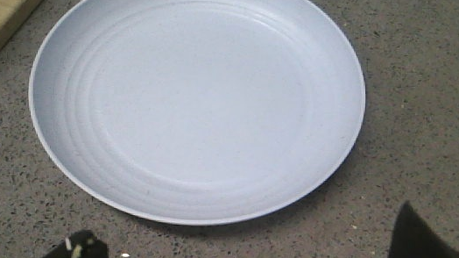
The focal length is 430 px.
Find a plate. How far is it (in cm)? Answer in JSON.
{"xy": [196, 97], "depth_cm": 31.9}
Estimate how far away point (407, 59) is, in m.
0.36
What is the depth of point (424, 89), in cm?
34.2
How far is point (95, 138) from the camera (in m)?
0.29
